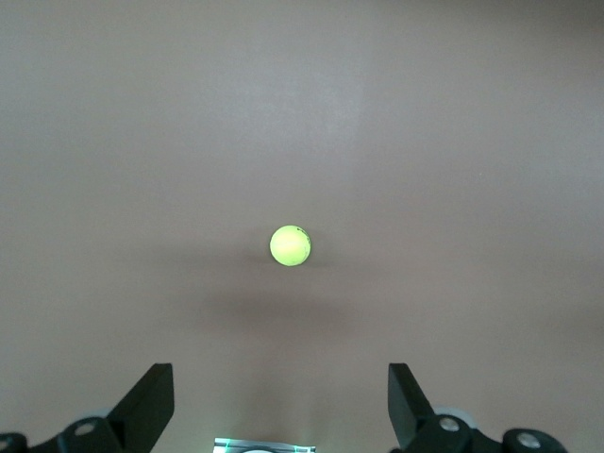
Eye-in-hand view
At what distance from the camera does pixel <173, 210> appear?
61.3 centimetres

Looking at this photo, what's the depth of pixel <288, 162>?
60.7 centimetres

Estimate the camera's range to pixel <216, 55>.
57.3 centimetres

Give me the range from the camera to pixel <581, 207>.
63.8 centimetres

how far is it pixel <53, 360> to pixel <216, 55>
60.4 centimetres

